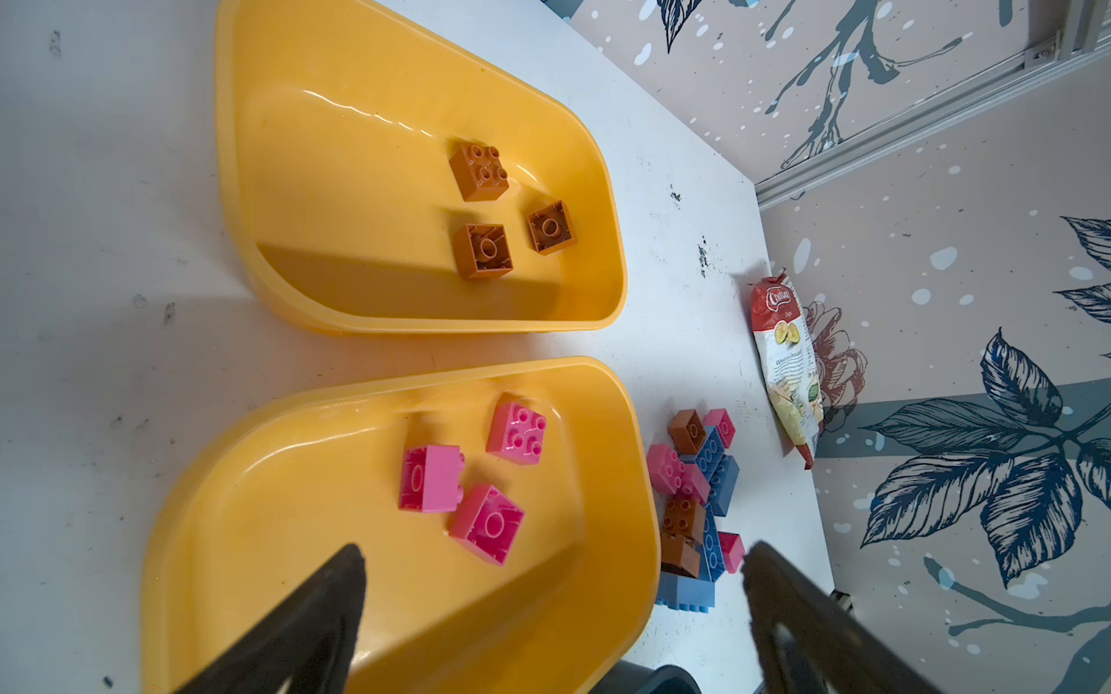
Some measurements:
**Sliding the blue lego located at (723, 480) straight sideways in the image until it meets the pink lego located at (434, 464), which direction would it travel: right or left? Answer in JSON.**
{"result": "left"}

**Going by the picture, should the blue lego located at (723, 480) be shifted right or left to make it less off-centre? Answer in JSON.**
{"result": "left"}

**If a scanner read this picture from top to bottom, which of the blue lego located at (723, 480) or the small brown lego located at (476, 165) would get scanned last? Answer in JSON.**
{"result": "the blue lego"}

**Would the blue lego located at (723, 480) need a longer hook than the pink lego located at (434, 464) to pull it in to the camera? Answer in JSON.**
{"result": "yes"}

